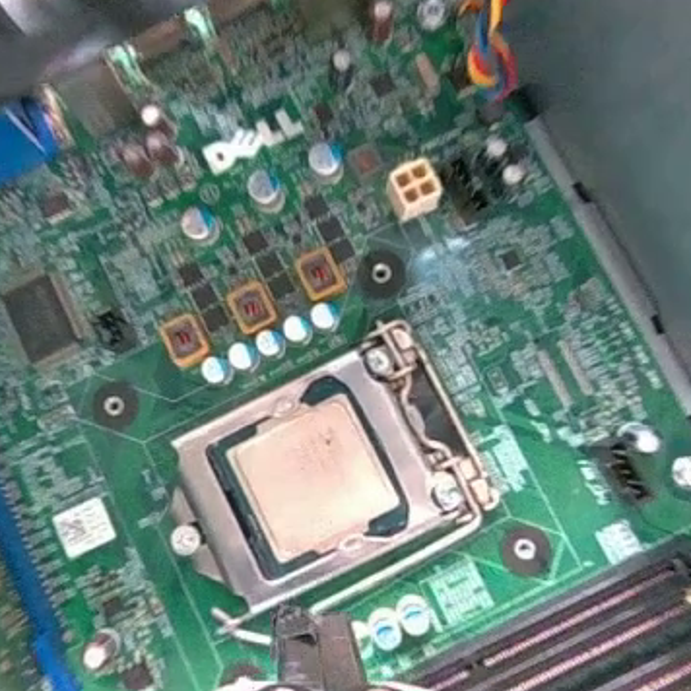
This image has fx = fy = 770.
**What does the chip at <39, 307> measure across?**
1.6 centimeters

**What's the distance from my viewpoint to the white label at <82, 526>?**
19.2 centimeters

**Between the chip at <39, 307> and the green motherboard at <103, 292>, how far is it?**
1.7 centimeters

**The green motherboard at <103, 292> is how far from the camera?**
20.0 centimeters

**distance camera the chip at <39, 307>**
19.8 centimeters

